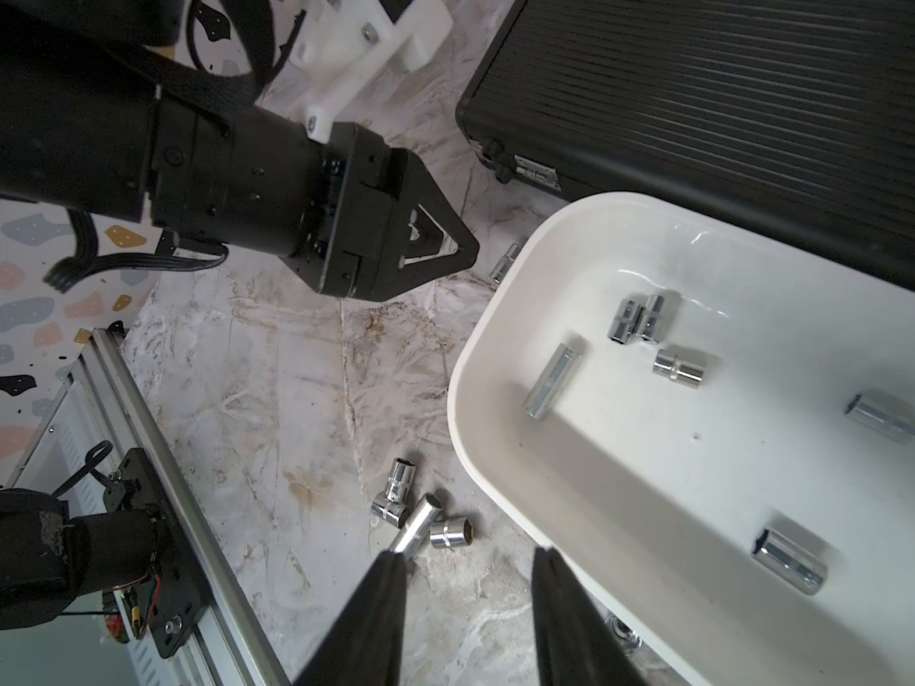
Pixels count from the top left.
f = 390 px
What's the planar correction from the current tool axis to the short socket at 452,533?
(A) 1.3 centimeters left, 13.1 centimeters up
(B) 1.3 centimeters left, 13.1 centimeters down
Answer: (B)
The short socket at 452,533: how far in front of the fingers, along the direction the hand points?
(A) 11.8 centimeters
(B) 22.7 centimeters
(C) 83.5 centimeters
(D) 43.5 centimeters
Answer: (A)
